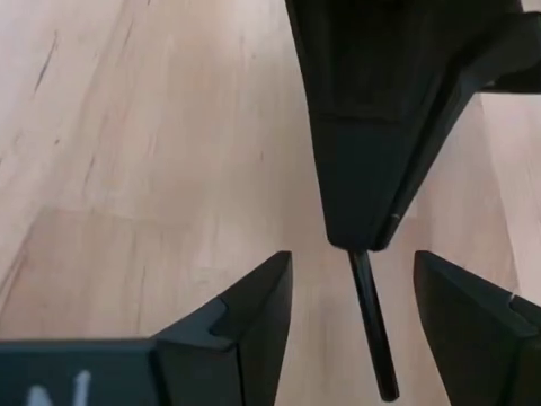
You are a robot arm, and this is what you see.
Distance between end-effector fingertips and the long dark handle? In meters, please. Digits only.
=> 0.011
